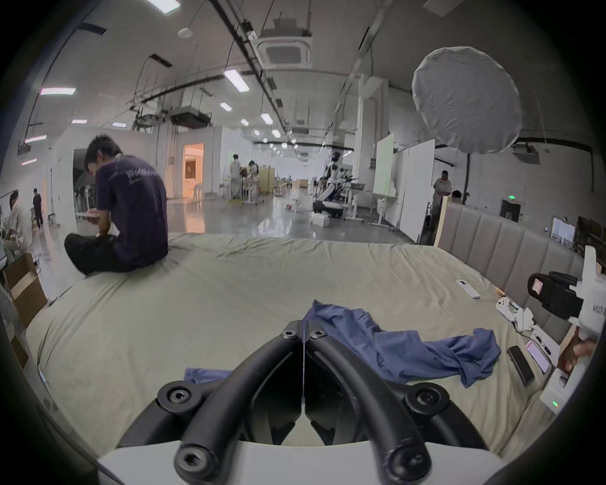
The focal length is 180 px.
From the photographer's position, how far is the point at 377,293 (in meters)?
0.52

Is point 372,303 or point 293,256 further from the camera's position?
point 293,256

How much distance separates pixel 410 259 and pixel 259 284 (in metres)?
0.72

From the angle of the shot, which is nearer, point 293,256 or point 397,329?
point 397,329

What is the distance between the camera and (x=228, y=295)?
425mm

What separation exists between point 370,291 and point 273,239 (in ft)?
1.53

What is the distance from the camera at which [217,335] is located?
0.31 meters

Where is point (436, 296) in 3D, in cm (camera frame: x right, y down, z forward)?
(49.0, 19.4, 52.2)

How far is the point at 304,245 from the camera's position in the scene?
2.539 feet

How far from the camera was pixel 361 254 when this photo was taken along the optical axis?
30.01 inches

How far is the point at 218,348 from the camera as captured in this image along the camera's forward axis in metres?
0.29

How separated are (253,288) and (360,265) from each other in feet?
1.37

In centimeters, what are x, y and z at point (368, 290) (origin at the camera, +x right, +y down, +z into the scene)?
(20.6, 14.9, 53.2)

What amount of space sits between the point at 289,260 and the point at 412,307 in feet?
1.45

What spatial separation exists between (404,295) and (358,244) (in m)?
0.39

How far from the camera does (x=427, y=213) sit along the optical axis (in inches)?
104.87

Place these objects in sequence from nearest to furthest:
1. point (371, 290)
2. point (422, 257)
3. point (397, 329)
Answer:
point (397, 329) → point (371, 290) → point (422, 257)

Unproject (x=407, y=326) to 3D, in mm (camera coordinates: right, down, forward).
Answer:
(279, 223, 395)

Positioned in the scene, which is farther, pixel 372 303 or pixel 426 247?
pixel 426 247

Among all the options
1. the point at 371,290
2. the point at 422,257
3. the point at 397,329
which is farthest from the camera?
the point at 422,257

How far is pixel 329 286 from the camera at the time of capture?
53.1 centimetres

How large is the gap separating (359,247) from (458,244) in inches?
31.69

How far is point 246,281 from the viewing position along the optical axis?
0.49 metres
